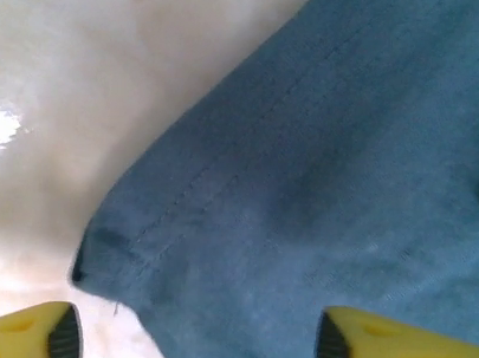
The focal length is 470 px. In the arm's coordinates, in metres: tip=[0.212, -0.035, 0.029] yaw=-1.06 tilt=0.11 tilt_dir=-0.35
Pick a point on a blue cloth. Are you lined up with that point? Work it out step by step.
Blue cloth: at (382, 164)
Going straight down, the gripper lands at: (190, 265)
Gap right in the image ~ 0.044 m
Gap up in the image ~ 0.026 m
Image right, in the arm's axes = (cos(yaw), sin(yaw)) = (cos(-1.06), sin(-1.06)) = (0.489, -0.872)
Image up, in the arm's axes = (-sin(yaw), cos(yaw)) = (0.872, 0.489)
Move = gap right * image right + gap up * image up = 0.044 * (0.489, -0.872) + 0.026 * (0.872, 0.489) = (0.044, -0.026) m
New position = tip + move = (0.212, -0.035) + (0.044, -0.026) = (0.256, -0.061) m
Length of the move = sqrt(0.044**2 + (-0.026)**2) = 0.051 m
Lined up (within 0.02 m)? 0.051 >= 0.02, so no
